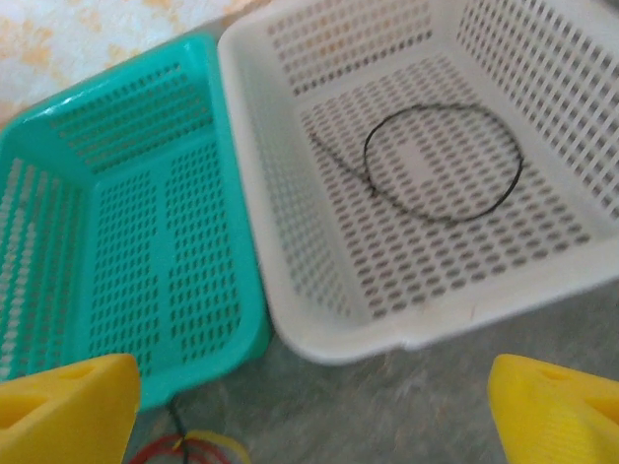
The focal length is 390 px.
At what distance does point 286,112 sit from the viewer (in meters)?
0.417

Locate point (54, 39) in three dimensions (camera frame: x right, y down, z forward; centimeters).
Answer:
(-25.4, -19.1, 38.1)

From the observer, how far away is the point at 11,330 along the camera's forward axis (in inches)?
13.11

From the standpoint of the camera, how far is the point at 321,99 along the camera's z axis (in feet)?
1.418

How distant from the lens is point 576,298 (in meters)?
0.267

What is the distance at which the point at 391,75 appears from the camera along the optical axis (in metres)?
0.421

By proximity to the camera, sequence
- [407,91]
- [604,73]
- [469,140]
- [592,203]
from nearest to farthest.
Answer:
1. [604,73]
2. [592,203]
3. [469,140]
4. [407,91]

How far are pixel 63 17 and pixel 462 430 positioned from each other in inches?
19.30

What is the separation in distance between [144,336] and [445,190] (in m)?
0.301

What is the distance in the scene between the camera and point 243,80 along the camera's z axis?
34.7 centimetres

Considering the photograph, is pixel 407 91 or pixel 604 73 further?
pixel 407 91

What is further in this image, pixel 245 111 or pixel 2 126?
pixel 2 126

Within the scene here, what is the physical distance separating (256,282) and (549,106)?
10.52 inches

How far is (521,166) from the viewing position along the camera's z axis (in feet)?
1.037

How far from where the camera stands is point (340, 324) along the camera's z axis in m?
0.250

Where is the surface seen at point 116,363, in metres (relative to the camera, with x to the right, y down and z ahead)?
(-0.043, 0.029, 0.086)

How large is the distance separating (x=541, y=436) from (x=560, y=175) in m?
0.288

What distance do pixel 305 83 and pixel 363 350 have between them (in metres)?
0.326

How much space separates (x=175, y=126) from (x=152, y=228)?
0.412 feet

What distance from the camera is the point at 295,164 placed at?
0.356 m

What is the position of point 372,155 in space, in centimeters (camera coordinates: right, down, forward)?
(6.1, -7.5, 37.5)

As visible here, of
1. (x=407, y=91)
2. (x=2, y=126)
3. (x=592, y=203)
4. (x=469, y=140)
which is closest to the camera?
(x=592, y=203)

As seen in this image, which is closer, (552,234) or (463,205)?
(552,234)
